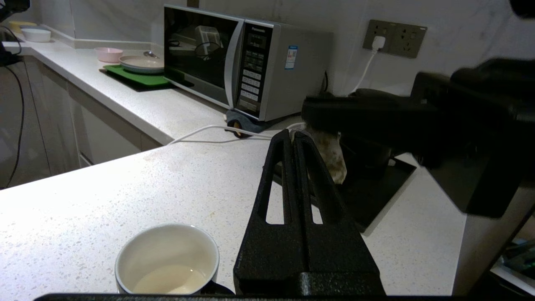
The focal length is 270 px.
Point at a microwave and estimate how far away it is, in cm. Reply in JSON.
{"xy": [234, 71], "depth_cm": 75.5}
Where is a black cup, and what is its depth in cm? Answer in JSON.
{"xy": [166, 259], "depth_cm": 29.9}
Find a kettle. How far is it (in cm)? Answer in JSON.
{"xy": [370, 157], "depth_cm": 63.0}
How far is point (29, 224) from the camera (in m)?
0.373
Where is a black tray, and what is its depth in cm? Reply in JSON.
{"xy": [375, 204], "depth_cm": 54.2}
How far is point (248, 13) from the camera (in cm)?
111.9
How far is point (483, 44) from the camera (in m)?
0.720
